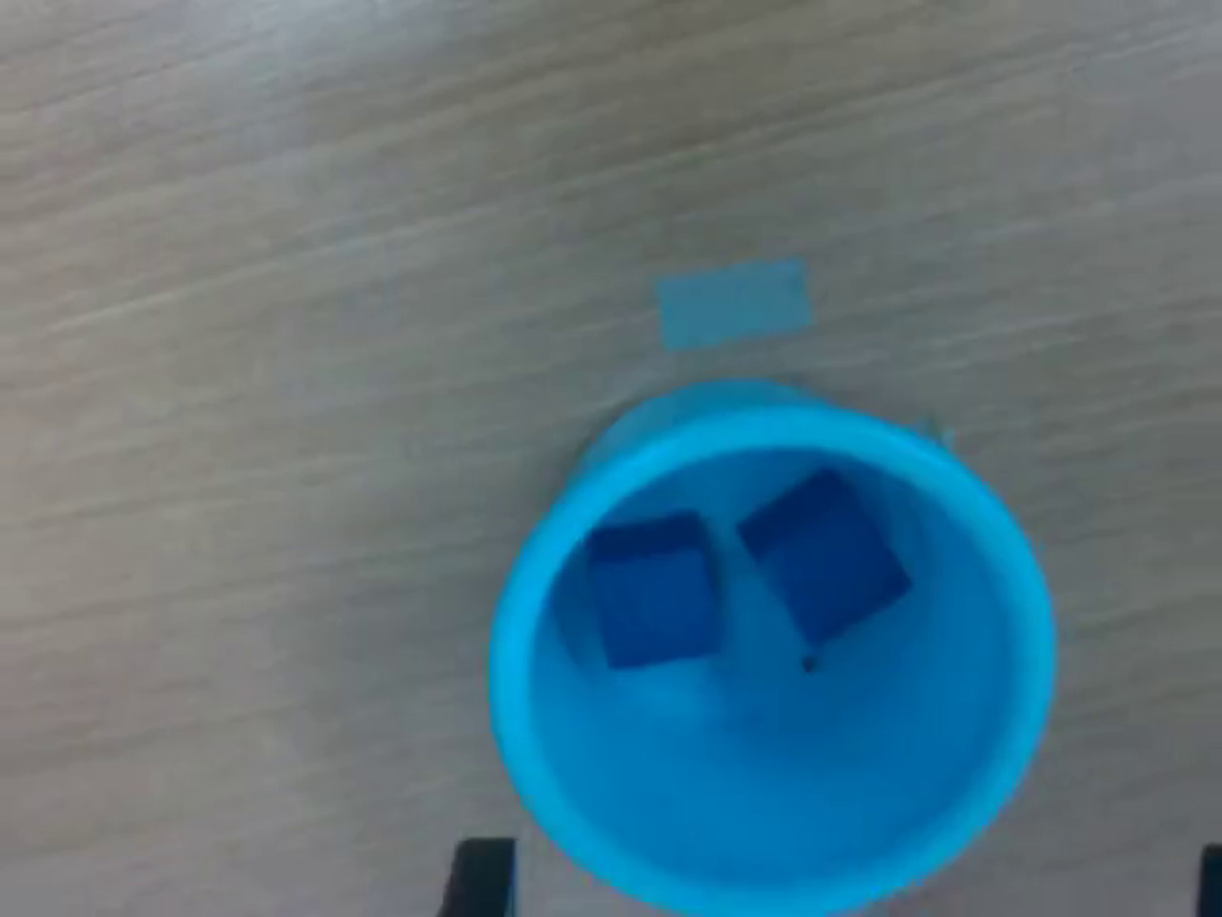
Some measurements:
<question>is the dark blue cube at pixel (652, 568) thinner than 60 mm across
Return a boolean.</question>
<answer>true</answer>
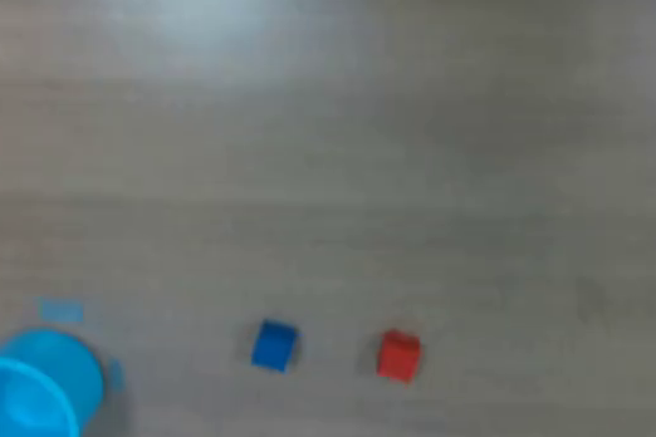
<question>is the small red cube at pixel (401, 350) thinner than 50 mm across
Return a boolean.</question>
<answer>true</answer>
